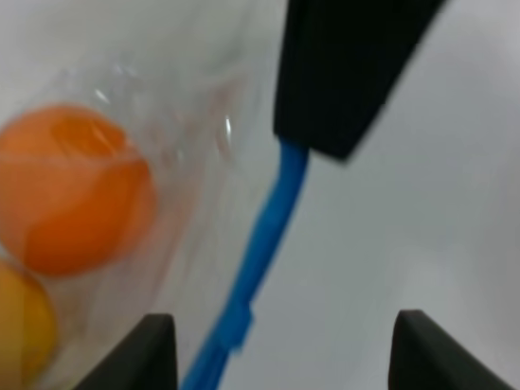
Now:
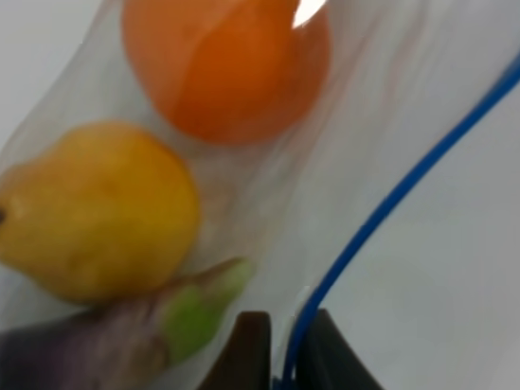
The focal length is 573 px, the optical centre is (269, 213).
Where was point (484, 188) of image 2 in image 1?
[281, 324]
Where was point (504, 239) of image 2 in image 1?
[292, 369]
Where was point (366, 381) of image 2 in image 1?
on the gripper
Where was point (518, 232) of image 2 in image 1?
[303, 363]
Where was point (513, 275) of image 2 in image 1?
out of view
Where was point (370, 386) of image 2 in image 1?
on the gripper
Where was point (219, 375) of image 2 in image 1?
on the gripper
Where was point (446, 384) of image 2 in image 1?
out of view
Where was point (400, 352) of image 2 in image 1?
out of view
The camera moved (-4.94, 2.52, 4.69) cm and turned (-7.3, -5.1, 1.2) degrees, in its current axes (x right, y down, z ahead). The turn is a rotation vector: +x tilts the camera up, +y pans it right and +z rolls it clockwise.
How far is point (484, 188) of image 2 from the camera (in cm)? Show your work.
Same point in image 1: (281, 324)
Lens distortion: small
Corrected for the turn = (281, 324) rotated by (7.3, 5.1, -1.2) degrees = (333, 249)
Shift in x = 333 − 484 = -151 px
Pixels from centre = 333 − 269 = 64 px
Depth = (focal length × move right − pixels from centre × move ahead) ÷ shift = (573 × (-4.94) − 64 × 4.69) ÷ (-151) = (-2830.62 − 300.16) ÷ (-151) = -3130.78 ÷ (-151) = 20.7 cm
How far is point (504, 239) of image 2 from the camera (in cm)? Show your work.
Same point in image 1: (292, 369)
Lens distortion: small
Corrected for the turn = (292, 369) rotated by (7.3, 5.1, -1.2) degrees = (345, 293)
Shift in x = 345 − 504 = -159 px
Pixels from centre = 345 − 269 = 76 px
Depth = (focal length × move right − pixels from centre × move ahead) ÷ shift = (573 × (-4.94) − 76 × 4.69) ÷ (-159) = (-2830.62 − 356.44) ÷ (-159) = -3187.06 ÷ (-159) = 20.0 cm
